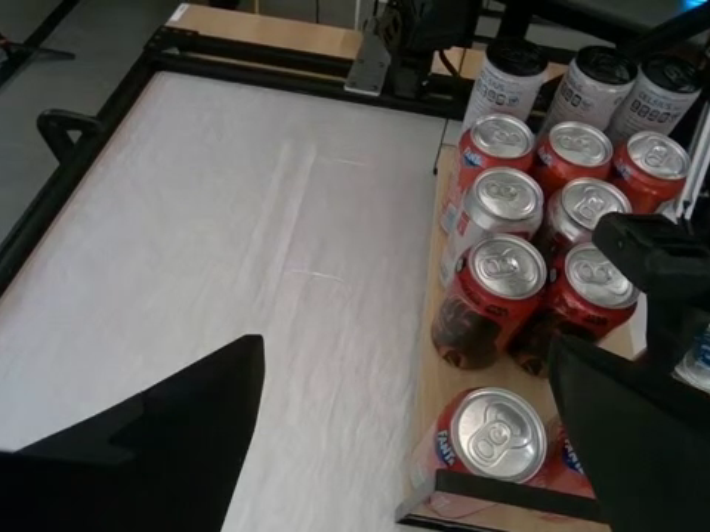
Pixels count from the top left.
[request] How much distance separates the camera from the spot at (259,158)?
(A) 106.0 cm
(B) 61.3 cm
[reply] B
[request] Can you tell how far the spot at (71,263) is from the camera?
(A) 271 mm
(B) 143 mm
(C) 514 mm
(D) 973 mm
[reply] C
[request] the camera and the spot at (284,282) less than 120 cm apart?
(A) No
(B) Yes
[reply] B
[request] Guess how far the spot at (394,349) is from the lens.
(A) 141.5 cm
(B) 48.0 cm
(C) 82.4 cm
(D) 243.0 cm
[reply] B
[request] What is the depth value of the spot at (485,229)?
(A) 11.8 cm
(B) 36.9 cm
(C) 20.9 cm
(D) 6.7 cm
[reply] B
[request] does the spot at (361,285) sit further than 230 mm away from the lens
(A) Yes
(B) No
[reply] A
